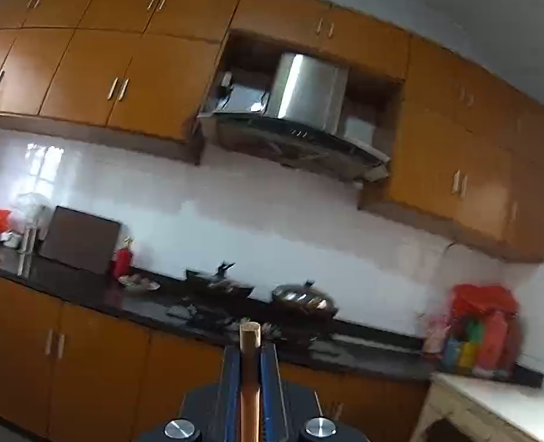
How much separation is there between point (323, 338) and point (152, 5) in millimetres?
1902

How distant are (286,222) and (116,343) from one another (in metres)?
1.06

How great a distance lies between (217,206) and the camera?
1929mm

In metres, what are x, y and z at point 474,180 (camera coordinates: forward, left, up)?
(1.699, -1.047, 0.234)

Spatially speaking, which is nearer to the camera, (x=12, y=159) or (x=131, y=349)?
(x=131, y=349)

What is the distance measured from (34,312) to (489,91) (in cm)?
253.8

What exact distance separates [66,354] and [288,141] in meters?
1.30

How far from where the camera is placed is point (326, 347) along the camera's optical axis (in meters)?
1.54

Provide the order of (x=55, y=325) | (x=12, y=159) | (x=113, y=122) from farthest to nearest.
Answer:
(x=12, y=159)
(x=113, y=122)
(x=55, y=325)

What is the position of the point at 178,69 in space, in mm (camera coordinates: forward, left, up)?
(1595, 425, 723)

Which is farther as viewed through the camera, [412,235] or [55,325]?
[412,235]

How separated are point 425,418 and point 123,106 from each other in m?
1.90

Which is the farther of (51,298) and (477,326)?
(477,326)

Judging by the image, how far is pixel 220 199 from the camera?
1.94 metres

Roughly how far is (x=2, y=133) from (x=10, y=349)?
4.746 ft

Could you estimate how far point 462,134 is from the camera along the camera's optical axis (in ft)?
5.63

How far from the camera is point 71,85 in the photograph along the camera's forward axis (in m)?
1.54

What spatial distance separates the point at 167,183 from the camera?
1918mm

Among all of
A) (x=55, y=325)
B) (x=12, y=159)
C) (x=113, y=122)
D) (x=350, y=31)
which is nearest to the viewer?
(x=55, y=325)

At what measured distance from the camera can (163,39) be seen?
5.266 feet

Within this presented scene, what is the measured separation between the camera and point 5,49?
1525mm

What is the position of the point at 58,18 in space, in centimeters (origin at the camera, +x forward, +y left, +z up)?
(157.0, 114.0, 116.9)

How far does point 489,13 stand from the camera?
1.60 meters
